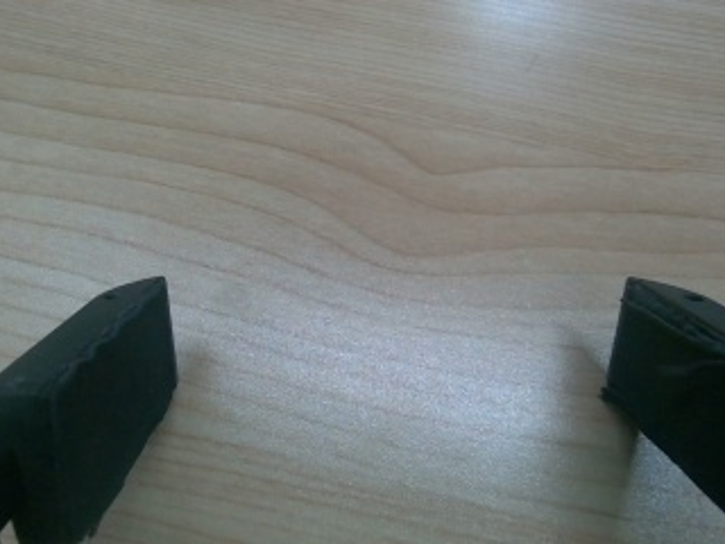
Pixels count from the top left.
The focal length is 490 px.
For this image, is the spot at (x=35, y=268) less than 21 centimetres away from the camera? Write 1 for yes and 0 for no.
1

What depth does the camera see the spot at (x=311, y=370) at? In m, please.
0.101 metres

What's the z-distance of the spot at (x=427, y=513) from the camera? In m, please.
0.089 metres

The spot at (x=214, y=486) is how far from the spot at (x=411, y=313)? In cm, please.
5.2 centimetres

